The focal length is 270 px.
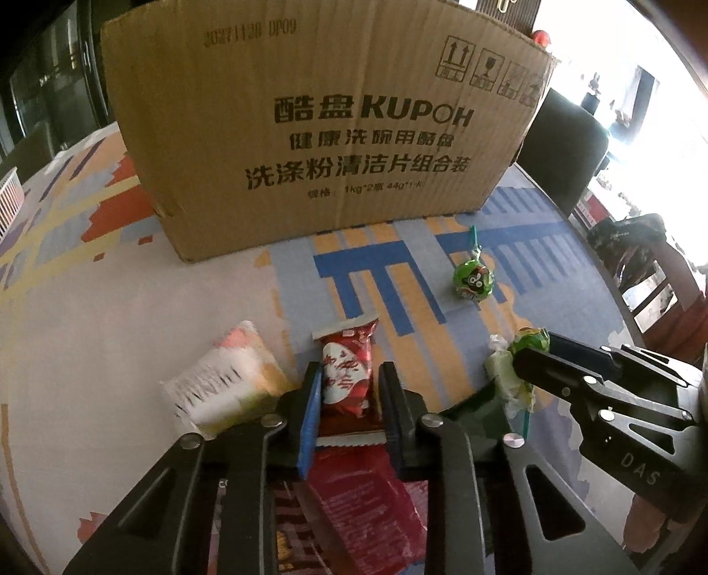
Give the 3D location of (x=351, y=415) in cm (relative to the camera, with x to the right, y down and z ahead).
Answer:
(0.0, 4.6, 10.3)

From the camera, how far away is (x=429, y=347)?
141 millimetres

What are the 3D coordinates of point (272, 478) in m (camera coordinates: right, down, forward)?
(-0.022, 0.050, 0.063)

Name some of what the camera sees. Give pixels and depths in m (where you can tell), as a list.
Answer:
- cardboard box (319, 128): 0.102 m
- counter (111, 319)

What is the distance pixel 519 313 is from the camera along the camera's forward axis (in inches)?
6.27

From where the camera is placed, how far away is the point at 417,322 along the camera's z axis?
5.81 inches

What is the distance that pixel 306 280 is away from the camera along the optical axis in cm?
15.4

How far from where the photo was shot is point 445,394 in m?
0.129

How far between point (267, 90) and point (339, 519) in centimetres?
17.0

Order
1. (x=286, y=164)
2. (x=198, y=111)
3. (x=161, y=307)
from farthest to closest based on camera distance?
1. (x=161, y=307)
2. (x=286, y=164)
3. (x=198, y=111)

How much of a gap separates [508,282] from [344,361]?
5.26 inches

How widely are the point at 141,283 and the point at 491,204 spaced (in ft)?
0.948

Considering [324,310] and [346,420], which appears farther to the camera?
[324,310]

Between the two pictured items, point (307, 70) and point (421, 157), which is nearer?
point (307, 70)

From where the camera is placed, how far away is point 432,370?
0.442 ft

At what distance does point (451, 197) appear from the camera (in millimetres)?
174

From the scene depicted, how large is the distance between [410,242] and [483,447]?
5.48 inches

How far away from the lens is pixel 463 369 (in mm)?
137
